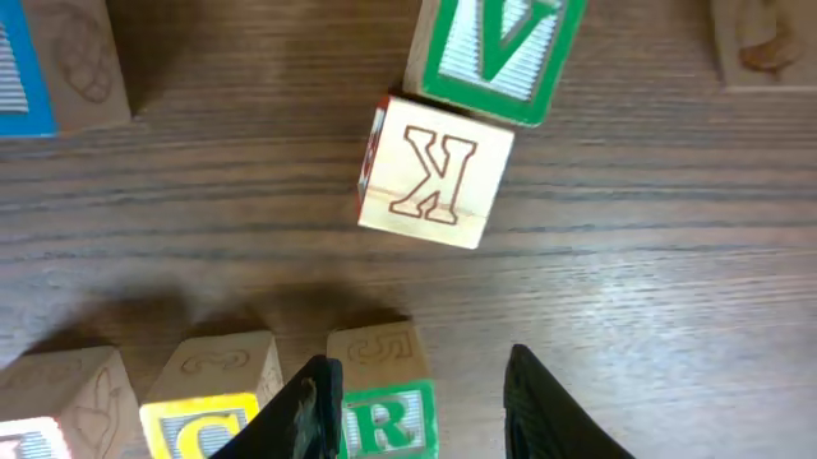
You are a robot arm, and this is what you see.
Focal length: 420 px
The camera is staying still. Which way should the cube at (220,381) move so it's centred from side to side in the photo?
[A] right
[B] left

A

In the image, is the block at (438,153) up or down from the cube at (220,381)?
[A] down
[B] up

B

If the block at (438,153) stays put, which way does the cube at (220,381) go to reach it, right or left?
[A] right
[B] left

A

